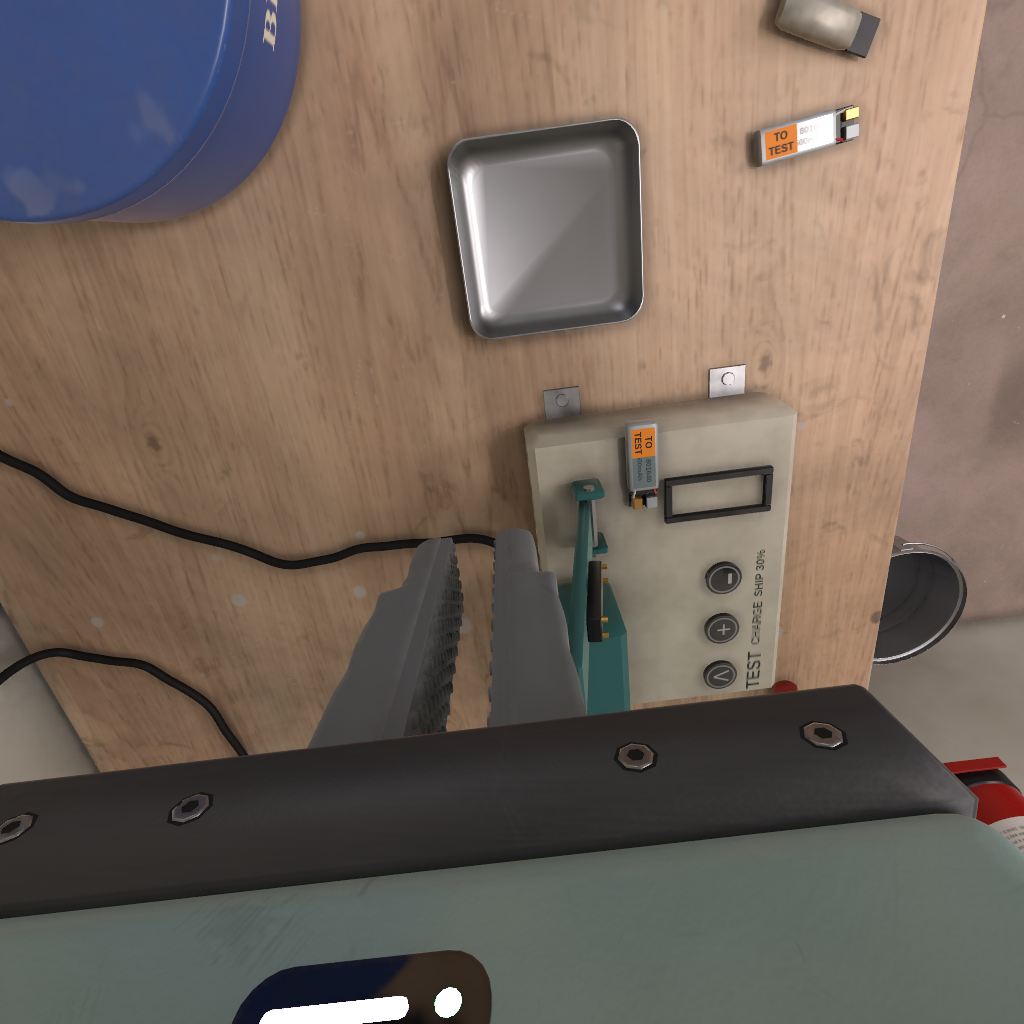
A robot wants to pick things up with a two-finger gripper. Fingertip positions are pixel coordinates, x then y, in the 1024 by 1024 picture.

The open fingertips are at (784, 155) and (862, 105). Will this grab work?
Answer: No

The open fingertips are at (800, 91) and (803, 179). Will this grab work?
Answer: Yes

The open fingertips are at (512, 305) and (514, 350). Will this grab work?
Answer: Yes

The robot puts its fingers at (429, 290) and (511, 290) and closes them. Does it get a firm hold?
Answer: Yes

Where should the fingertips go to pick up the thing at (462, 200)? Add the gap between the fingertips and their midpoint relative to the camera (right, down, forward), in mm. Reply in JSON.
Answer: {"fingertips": [[602, 228], [656, 221]], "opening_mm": 29, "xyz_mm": [63, -153, 312]}

